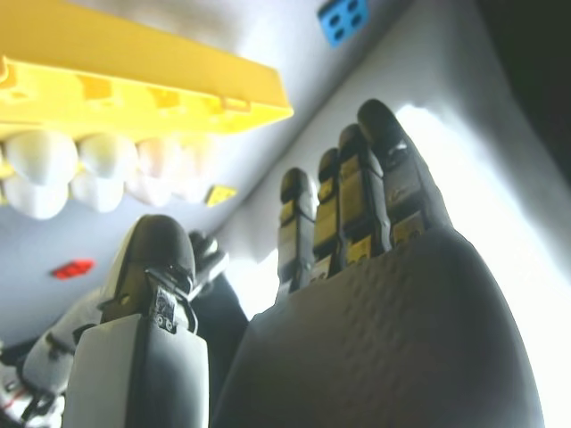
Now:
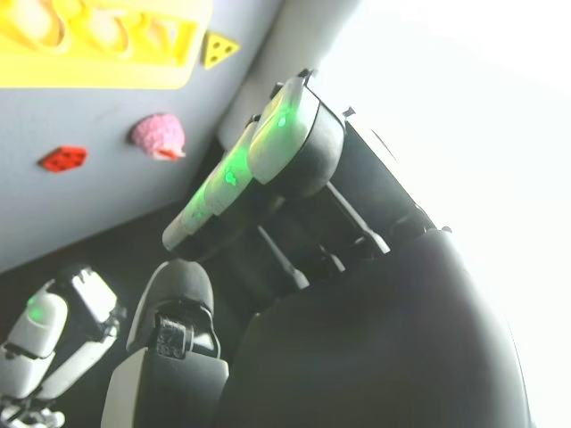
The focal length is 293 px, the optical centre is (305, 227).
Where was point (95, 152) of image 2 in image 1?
[99, 264]
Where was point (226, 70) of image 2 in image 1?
[223, 205]
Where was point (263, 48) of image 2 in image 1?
[255, 190]
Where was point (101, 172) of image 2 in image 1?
[99, 277]
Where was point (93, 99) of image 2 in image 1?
[113, 228]
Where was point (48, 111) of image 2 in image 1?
[74, 238]
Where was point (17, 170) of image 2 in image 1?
[30, 278]
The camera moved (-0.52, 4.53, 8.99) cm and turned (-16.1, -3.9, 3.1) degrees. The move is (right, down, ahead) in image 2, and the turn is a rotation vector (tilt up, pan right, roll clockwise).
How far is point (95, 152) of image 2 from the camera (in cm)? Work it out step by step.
In image 1: (99, 264)
Lens distortion: small
Corrected for the turn = (99, 264) rotated by (16.1, 3.9, -3.1) degrees = (128, 191)
Parallax in y = 191 - 152 = 39 px
Pixels from centre = 191 - 227 = -36 px
Depth = (focal length · move down - pixels from centre · move ahead) / parallax = (293 · 4.53 - (-36) · 8.99) / 39 = (1327.29 - (-323.64)) / 39 = 1650.93 / 39 = 42.3 cm
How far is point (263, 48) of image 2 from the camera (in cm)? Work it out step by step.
In image 1: (255, 190)
Lens distortion: small
Corrected for the turn = (255, 190) rotated by (16.1, 3.9, -3.1) degrees = (268, 104)
Parallax in y = 104 - 48 = 56 px
Pixels from centre = 104 - 227 = -123 px
Depth = (focal length · move down - pixels from centre · move ahead) / parallax = (293 · 4.53 - (-123) · 8.99) / 56 = (1327.29 - (-1105.77)) / 56 = 2433.06 / 56 = 43.4 cm
